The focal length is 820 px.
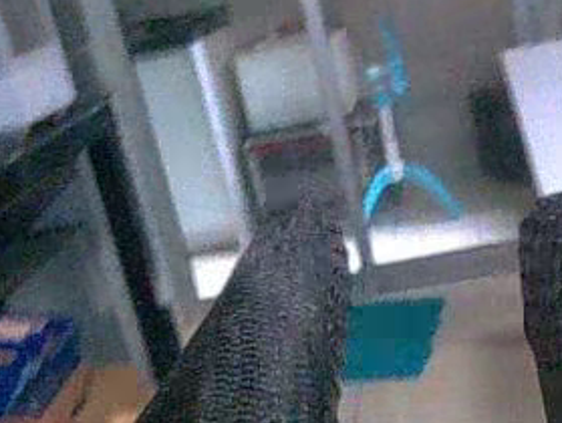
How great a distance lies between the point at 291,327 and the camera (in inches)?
2.91

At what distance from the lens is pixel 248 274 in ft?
0.27

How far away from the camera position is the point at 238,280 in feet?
0.28

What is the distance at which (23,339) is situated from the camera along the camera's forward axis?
1039mm
